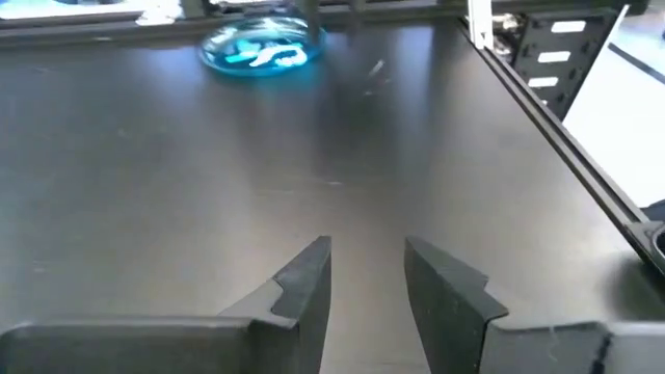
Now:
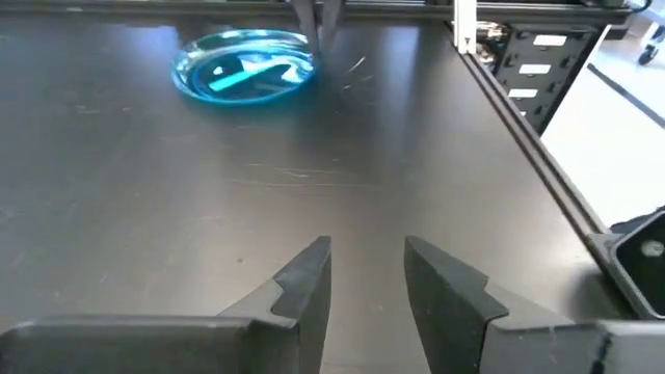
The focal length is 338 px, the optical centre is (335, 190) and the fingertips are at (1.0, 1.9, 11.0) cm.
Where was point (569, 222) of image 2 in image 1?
[606, 213]
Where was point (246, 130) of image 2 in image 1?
[272, 134]
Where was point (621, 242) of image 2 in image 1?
[661, 231]
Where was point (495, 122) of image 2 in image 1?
[518, 115]
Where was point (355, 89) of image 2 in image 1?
[375, 95]
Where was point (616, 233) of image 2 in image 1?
[655, 220]
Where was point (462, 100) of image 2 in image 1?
[482, 95]
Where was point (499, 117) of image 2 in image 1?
[522, 111]
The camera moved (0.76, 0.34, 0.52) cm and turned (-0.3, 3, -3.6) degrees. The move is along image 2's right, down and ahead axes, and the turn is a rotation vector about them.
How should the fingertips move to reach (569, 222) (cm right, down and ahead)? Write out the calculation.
Match in image 1: (606, 213)
Lens distortion: small
Without the rotation = (606, 213) rotated by (0.3, -3, 3.6) degrees = (576, 226)
Shift in x = 576 - 569 = 7 px, too small to triangulate
Depth by eye ≈ 22.6 cm
Right of the camera ≈ 15.9 cm
Down from the camera ≈ 2.2 cm
From the fingertips = (right, down, depth) - fingertips = (15.9, 2.2, 22.6) - (1.0, 1.9, 11.0) = (14.9, 0.3, 11.6) cm
Between the fingers? no
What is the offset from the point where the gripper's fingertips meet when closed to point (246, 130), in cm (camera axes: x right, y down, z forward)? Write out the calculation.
Match in image 1: (272, 134)
Lens distortion: small
Without the rotation = (272, 134) rotated by (0.3, -3, 3.6) degrees = (257, 127)
Shift in x = 257 - 246 = 11 px
Pixels from centre = 257 - 335 = -78 px
Depth = (focal length × move right - pixels from centre × move ahead) / shift = (338 × 0.76 - (-78) × 0.52) / 11 = (256.88 - (-40.56)) / 11 = 297.44 / 11 = 27.0 cm
Right of the camera = (x - centre x) × depth / focal length = (246 - 335) × 27.0 / 338 = -7.1 cm
Down from the camera = (y - centre y) × depth / focal length = (130 - 190) × 27.0 / 338 = -4.8 cm
From the fingertips = (right, down, depth) - fingertips = (-7.1, -4.8, 27.0) - (1.0, 1.9, 11.0) = (-8.1, -6.7, 16.0) cm
Between the fingers? no
